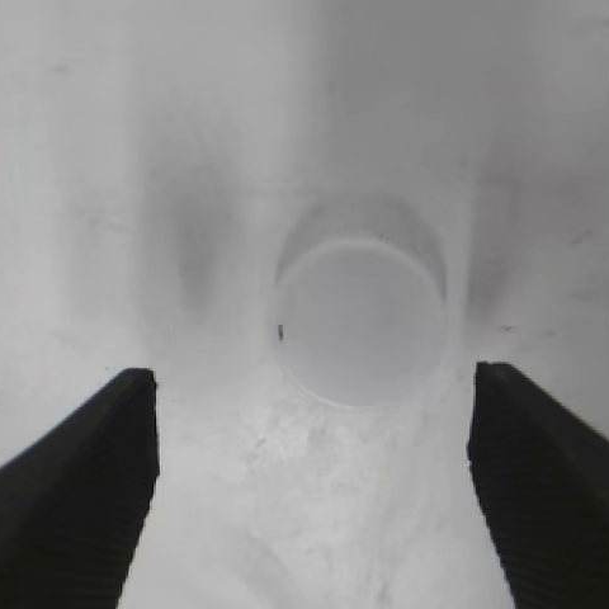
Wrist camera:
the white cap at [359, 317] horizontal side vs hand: right
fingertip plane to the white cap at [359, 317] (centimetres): 2.7
